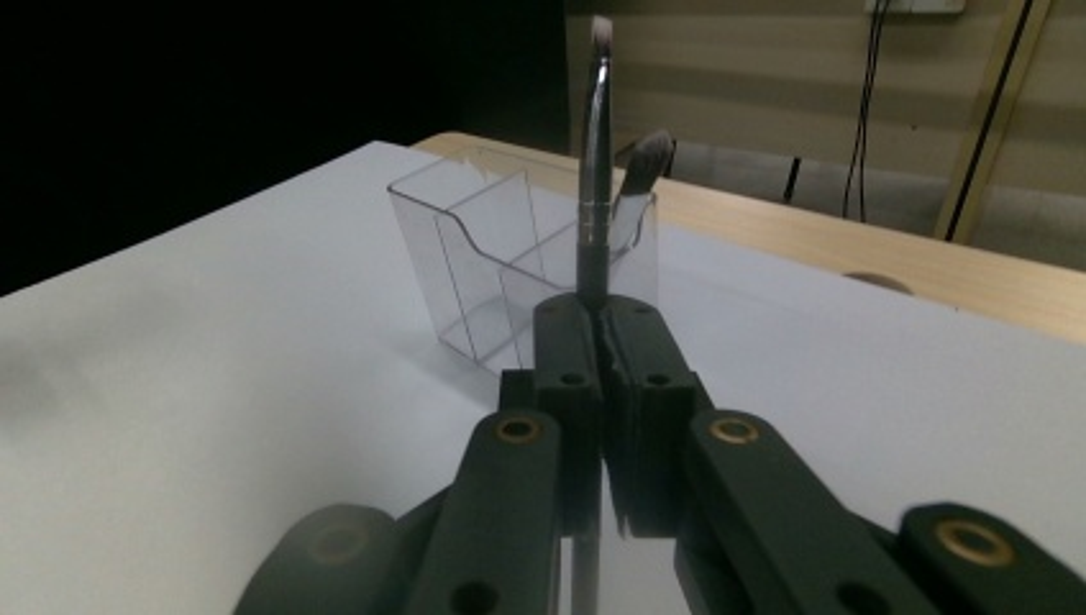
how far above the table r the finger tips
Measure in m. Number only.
0.14
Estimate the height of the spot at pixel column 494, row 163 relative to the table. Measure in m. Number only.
0.09
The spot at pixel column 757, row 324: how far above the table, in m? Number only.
0.00
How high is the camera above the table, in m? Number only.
0.21
